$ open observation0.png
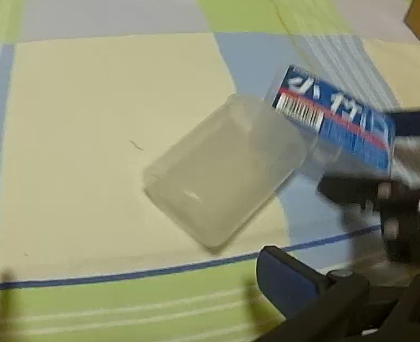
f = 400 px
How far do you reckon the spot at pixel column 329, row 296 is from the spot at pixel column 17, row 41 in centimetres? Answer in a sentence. The spot at pixel column 329, row 296 and the spot at pixel column 17, row 41 sit about 25.4 cm from each other.
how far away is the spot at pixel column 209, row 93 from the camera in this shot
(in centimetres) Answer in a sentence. The spot at pixel column 209, row 93 has a depth from the camera of 25.6 cm.
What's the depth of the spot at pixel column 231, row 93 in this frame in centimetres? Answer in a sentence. The camera sees the spot at pixel column 231, row 93 at a depth of 26.0 cm.
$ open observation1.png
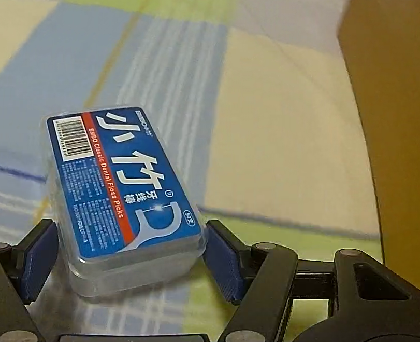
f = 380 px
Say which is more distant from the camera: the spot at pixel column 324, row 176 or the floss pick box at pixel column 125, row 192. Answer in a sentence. Between the floss pick box at pixel column 125, row 192 and the spot at pixel column 324, row 176, the one that lies farther from the camera is the spot at pixel column 324, row 176.
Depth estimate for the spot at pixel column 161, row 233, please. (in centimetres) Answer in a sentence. The estimated depth of the spot at pixel column 161, row 233 from the camera is 12.8 cm.
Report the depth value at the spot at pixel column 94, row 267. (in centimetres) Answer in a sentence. Seen from the camera, the spot at pixel column 94, row 267 lies at a depth of 11.9 cm.
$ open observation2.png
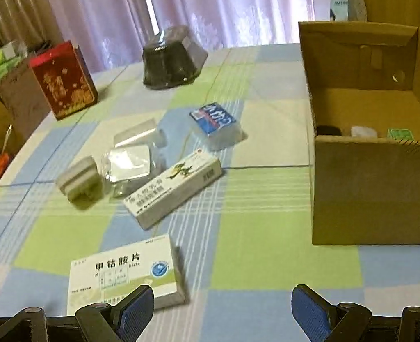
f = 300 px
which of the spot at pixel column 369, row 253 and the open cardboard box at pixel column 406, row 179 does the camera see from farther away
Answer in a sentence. Of the spot at pixel column 369, row 253 and the open cardboard box at pixel column 406, row 179, the more distant from the viewpoint is the spot at pixel column 369, row 253.
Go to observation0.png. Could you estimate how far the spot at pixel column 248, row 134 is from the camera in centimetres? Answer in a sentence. The spot at pixel column 248, row 134 has a depth from the camera of 24.2 cm.
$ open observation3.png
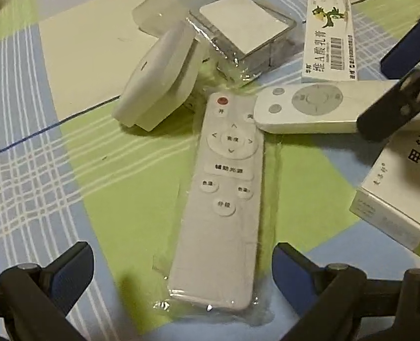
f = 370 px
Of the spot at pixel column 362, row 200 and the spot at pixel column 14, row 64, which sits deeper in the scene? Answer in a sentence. From the camera's viewpoint, the farther of the spot at pixel column 362, row 200 and the spot at pixel column 14, row 64 is the spot at pixel column 14, row 64.
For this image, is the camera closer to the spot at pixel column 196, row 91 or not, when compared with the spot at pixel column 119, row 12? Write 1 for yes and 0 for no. 1
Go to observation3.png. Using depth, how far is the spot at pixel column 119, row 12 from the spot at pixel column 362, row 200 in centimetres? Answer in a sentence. The segment joining the spot at pixel column 119, row 12 and the spot at pixel column 362, row 200 has a length of 29.4 cm.
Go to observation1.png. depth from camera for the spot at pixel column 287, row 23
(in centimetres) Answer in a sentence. In camera coordinates, the spot at pixel column 287, row 23 has a depth of 33.1 cm.
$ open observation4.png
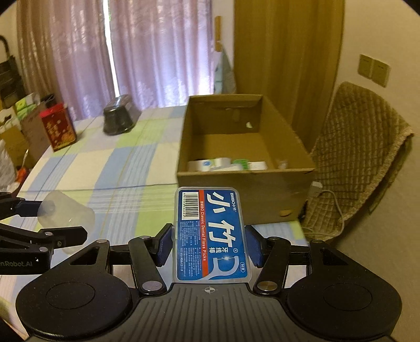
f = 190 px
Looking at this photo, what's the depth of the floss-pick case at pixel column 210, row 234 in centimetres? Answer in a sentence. In this image, the depth of the floss-pick case at pixel column 210, row 234 is roughly 12.5 cm.
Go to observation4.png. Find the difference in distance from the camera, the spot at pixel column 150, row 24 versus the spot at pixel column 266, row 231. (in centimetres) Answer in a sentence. The front-to-back separation from the spot at pixel column 266, row 231 back to the spot at pixel column 150, row 24 is 74.8 cm.
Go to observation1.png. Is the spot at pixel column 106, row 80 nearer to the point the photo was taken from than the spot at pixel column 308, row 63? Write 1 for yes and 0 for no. 1
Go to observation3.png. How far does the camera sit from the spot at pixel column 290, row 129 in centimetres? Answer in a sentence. The spot at pixel column 290, row 129 sits 21.8 cm from the camera.
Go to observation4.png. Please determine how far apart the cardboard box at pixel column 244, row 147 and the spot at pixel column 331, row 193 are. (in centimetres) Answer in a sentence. The vector from the cardboard box at pixel column 244, row 147 to the spot at pixel column 331, row 193 has a length of 50.4 cm.
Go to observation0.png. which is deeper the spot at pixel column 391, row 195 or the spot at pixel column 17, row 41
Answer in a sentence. Comparing how far the spot at pixel column 391, row 195 and the spot at pixel column 17, row 41 are from the camera, the farther is the spot at pixel column 17, row 41.
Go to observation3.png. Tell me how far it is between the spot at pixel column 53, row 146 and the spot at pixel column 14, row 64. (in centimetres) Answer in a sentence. A string stretched from the spot at pixel column 53, row 146 to the spot at pixel column 14, row 64 would measure 13.1 cm.
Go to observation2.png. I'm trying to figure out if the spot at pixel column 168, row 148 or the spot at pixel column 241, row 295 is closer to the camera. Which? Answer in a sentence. When the spot at pixel column 168, row 148 and the spot at pixel column 241, row 295 are compared by distance to the camera, the closer is the spot at pixel column 241, row 295.
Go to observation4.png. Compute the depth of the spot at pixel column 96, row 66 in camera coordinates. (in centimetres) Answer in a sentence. Measured from the camera, the spot at pixel column 96, row 66 is 122.1 cm away.
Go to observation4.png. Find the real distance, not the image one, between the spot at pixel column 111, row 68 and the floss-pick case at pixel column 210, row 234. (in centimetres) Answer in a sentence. Between the spot at pixel column 111, row 68 and the floss-pick case at pixel column 210, row 234, the distance is 168.4 cm.
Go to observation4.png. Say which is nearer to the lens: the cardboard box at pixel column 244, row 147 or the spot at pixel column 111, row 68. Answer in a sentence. Comparing the cardboard box at pixel column 244, row 147 and the spot at pixel column 111, row 68, the smaller distance from the camera belongs to the cardboard box at pixel column 244, row 147.
